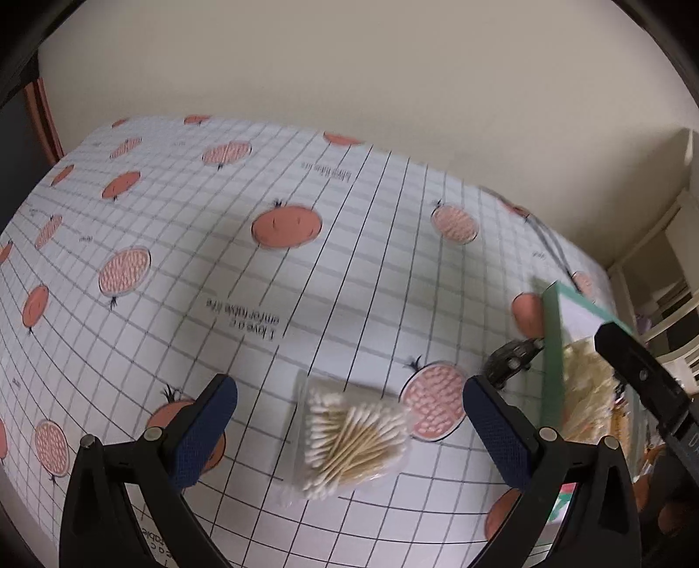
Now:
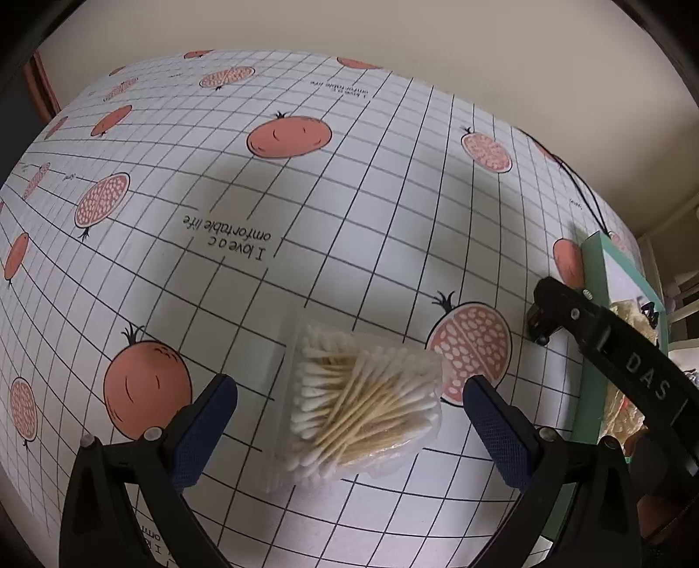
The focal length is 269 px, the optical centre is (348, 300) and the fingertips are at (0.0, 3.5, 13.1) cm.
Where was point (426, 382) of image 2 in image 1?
[398, 425]
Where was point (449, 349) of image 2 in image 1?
[418, 400]
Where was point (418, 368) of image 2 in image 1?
[392, 415]
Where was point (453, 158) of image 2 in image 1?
[423, 236]
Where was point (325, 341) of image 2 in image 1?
[324, 400]
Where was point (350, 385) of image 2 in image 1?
[344, 429]
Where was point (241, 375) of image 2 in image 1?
[264, 426]
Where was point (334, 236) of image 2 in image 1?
[328, 317]
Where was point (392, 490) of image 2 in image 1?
[380, 505]
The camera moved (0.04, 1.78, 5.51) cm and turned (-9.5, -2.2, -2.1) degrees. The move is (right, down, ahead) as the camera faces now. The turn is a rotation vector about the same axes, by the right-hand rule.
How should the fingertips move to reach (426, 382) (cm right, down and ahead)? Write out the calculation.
Same point in image 1: (398, 425)
Lens distortion: small
Corrected for the turn = (398, 425) rotated by (9.5, 2.2, 2.1) degrees = (402, 377)
Shift in x = 402 - 426 = -24 px
Pixels from centre = 402 - 348 = 54 px
Depth = (focal length * move right - pixels from centre * move ahead) / shift = (269 * 0.04 - 54 * 5.51) / (-24) = (10.76 - 297.54) / (-24) = -286.78 / (-24) = 11.9 cm
Right of the camera ≈ 3.7 cm
Down from the camera ≈ 3.9 cm
Offset = (right, down, depth) - fingertips = (3.7, 3.9, 11.9) - (0.0, 3.5, 13.1) = (3.7, 0.4, -1.2) cm
Is that point where the fingertips would close? maybe
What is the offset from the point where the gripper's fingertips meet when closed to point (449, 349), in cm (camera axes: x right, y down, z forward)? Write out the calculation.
Same point in image 1: (418, 400)
Lens distortion: small
Corrected for the turn = (418, 400) rotated by (9.5, 2.2, 2.1) degrees = (423, 355)
Shift in x = 423 - 449 = -26 px
Pixels from centre = 423 - 348 = 75 px
Depth = (focal length * move right - pixels from centre * move ahead) / shift = (269 * 0.04 - 75 * 5.51) / (-26) = (10.76 - 413.25) / (-26) = -402.49 / (-26) = 15.5 cm
Right of the camera ≈ 6.2 cm
Down from the camera ≈ 3.0 cm
Offset = (right, down, depth) - fingertips = (6.2, 3.0, 15.5) - (0.0, 3.5, 13.1) = (6.2, -0.5, 2.4) cm
Is that point where the fingertips would close? no
